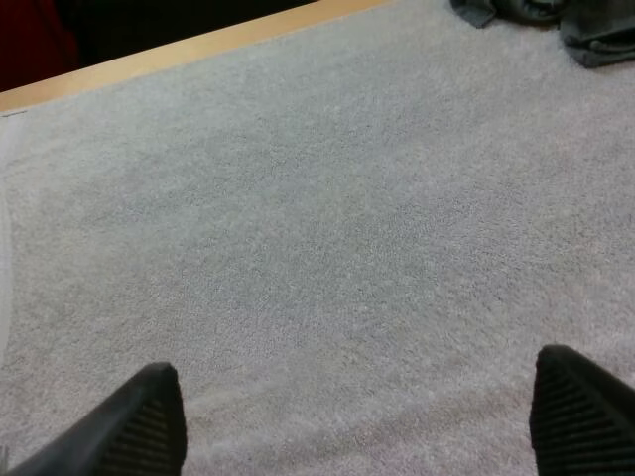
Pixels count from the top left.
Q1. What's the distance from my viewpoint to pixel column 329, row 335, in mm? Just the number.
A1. 375

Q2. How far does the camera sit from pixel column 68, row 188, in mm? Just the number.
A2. 510

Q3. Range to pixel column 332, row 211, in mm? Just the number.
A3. 449

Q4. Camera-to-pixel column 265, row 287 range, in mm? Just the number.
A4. 409

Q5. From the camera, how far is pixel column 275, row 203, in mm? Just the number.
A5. 463

